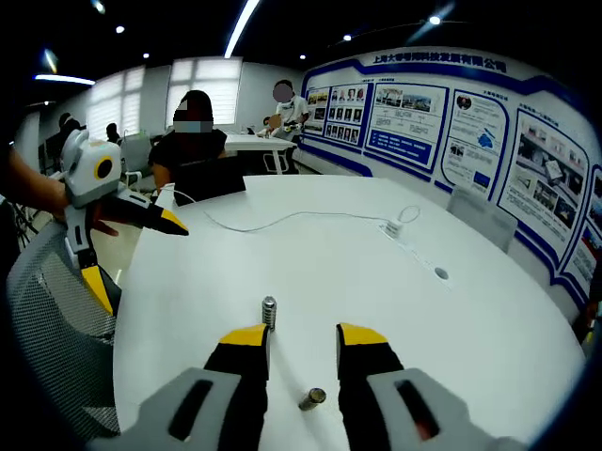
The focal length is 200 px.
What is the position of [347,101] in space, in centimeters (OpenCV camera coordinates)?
(72.2, -219.7, 271.4)

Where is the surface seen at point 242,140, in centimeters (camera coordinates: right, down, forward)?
(-69.8, -104.6, 199.2)

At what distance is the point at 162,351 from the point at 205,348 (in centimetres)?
5.7

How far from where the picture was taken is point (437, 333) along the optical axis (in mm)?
228

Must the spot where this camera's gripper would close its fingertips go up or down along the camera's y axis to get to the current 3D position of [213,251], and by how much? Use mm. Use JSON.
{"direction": "up", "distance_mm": 29}

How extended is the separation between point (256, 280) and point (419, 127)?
2434 mm

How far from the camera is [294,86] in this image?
3.788 m

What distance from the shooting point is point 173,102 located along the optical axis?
2820 millimetres

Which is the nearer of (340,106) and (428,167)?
(428,167)

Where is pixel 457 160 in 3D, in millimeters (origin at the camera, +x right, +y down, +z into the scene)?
(1562, -743, 1471)

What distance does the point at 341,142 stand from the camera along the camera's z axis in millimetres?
3103

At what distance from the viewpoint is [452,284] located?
1.091ft

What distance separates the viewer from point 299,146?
4.457 metres

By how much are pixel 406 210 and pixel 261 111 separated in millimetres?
4348

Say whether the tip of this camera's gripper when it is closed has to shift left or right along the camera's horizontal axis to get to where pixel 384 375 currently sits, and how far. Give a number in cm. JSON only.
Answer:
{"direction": "right", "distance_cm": 2.6}

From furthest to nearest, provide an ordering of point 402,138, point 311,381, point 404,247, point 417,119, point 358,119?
point 358,119, point 402,138, point 417,119, point 404,247, point 311,381

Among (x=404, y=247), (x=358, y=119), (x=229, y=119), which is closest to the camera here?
(x=404, y=247)

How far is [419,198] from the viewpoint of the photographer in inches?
34.55

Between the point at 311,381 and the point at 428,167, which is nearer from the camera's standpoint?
the point at 311,381

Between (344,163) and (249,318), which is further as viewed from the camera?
(344,163)

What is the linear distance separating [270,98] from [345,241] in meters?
4.604

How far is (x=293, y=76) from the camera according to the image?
3622 mm

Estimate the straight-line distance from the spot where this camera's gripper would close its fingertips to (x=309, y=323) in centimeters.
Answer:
12.5

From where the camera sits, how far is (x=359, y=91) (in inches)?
95.62

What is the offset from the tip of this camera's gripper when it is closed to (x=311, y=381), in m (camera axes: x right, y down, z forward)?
(0.004, 0.096, 0.043)

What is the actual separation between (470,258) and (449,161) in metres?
1.728

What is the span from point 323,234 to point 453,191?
82.7cm
